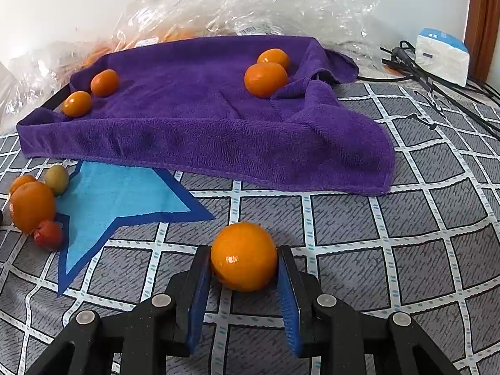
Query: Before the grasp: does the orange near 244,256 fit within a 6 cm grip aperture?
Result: yes
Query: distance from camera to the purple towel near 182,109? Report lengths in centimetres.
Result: Estimated at 22.2 cm.
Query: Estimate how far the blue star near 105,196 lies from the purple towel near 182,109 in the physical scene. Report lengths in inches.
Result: Around 4.2 in, point to point.
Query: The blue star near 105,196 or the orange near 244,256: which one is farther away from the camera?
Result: Looks like the blue star.
